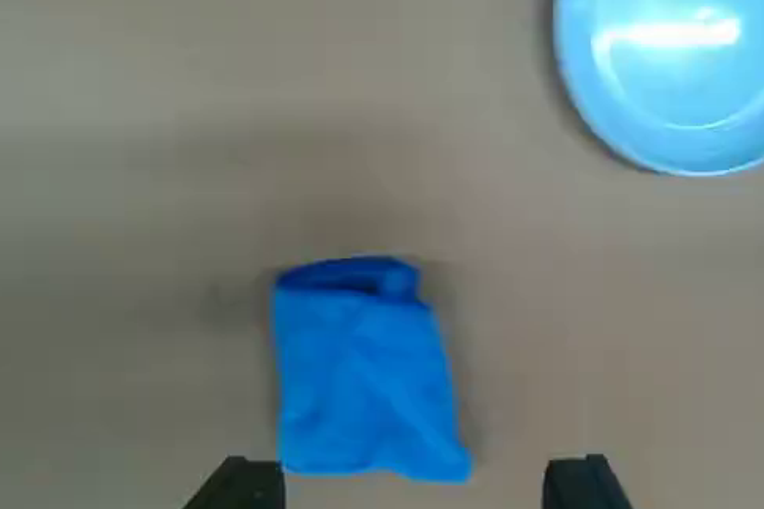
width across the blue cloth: 117mm
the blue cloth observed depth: 415mm
